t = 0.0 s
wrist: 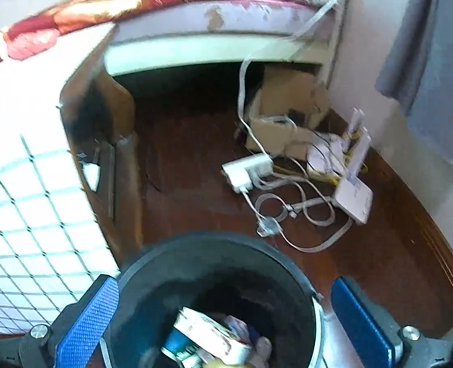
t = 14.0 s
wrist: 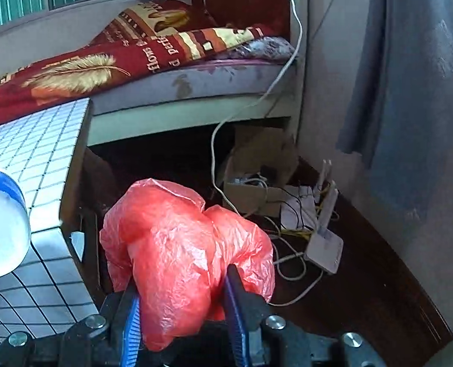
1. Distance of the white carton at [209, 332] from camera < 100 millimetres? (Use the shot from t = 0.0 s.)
No
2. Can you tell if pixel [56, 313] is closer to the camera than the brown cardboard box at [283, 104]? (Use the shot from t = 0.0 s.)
Yes
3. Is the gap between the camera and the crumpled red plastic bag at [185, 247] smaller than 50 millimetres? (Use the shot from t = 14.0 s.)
No
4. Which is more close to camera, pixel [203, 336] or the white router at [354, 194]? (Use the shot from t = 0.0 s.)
Pixel [203, 336]
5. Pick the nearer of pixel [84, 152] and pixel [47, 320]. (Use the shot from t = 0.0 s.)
Pixel [47, 320]
